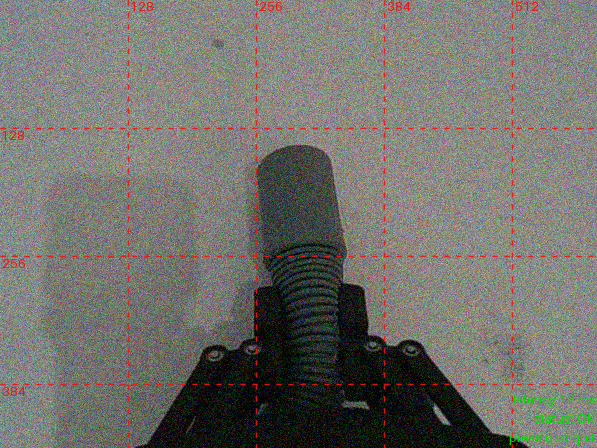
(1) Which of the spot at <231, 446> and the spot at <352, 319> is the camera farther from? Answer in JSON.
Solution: {"result": "spot at <352, 319>"}
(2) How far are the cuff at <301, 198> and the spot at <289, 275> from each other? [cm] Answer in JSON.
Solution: {"result_cm": 2.7}
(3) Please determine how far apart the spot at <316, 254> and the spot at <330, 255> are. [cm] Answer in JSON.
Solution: {"result_cm": 0.5}
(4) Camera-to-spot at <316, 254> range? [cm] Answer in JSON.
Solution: {"result_cm": 16.7}
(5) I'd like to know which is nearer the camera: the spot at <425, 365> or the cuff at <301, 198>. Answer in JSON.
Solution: {"result": "spot at <425, 365>"}
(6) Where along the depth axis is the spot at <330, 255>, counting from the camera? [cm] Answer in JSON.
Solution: {"result_cm": 16.8}
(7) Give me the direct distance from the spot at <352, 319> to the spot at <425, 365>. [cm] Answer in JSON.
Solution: {"result_cm": 2.5}
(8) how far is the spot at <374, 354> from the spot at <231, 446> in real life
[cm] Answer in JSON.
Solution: {"result_cm": 5.5}
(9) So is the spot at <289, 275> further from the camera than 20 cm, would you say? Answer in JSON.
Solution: {"result": false}
